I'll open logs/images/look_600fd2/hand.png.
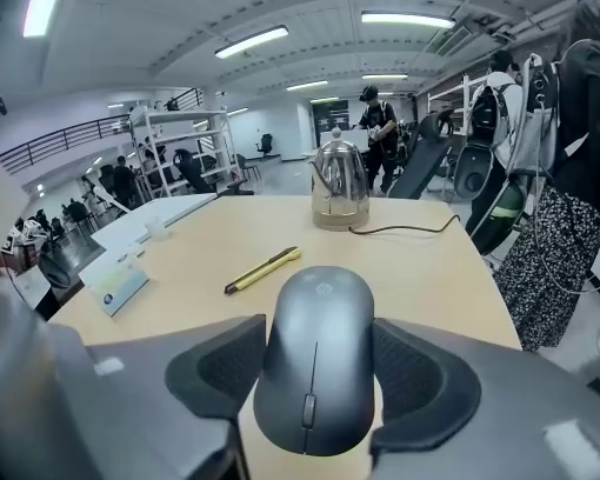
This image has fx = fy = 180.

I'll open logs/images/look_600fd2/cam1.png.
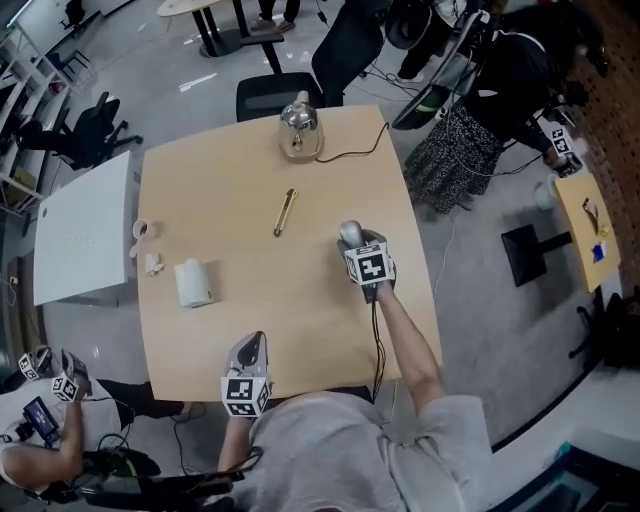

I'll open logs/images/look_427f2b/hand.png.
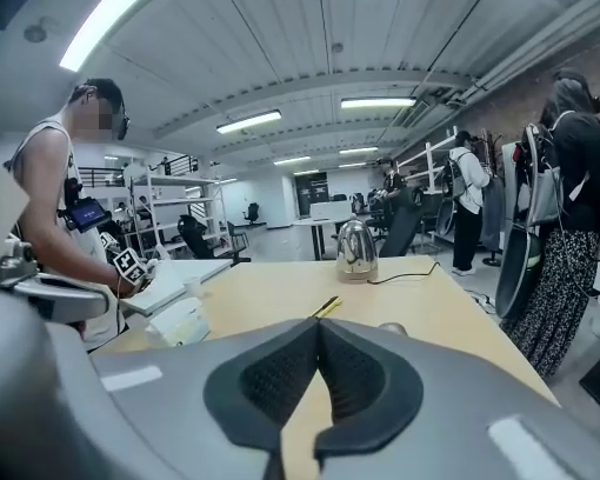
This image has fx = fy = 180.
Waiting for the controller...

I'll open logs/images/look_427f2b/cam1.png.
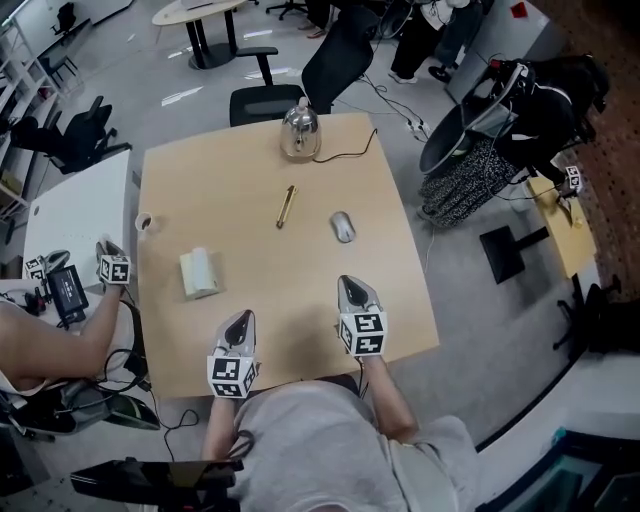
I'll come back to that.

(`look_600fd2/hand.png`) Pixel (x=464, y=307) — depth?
192 mm

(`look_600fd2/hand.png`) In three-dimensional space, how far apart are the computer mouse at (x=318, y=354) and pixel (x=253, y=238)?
415 mm

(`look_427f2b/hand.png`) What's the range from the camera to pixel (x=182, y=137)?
3237 mm

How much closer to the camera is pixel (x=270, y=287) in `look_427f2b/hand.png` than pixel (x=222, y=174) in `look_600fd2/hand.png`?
3360 mm

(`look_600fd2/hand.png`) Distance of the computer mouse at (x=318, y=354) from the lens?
82 mm

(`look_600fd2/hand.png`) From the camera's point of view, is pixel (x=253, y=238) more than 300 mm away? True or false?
True

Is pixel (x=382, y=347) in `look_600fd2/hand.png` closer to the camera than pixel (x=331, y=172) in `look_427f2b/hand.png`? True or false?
True

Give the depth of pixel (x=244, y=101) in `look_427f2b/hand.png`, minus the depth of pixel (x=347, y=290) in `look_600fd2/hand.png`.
2163 mm

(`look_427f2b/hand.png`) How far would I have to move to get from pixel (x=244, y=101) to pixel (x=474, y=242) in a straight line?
3755 mm

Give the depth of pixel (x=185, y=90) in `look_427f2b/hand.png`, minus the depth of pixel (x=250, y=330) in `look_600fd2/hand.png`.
1762 mm

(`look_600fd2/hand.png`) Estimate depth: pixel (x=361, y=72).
3540 mm

